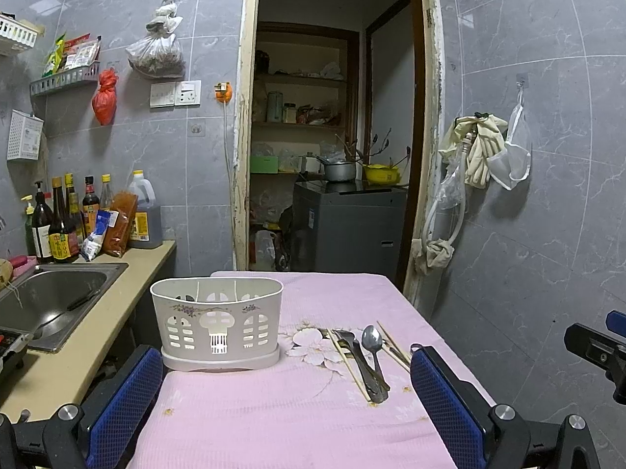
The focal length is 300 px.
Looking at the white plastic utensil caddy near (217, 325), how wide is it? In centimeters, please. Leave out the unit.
17.4
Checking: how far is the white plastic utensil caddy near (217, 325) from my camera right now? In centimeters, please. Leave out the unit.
39.3
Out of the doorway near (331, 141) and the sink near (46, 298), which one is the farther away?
doorway
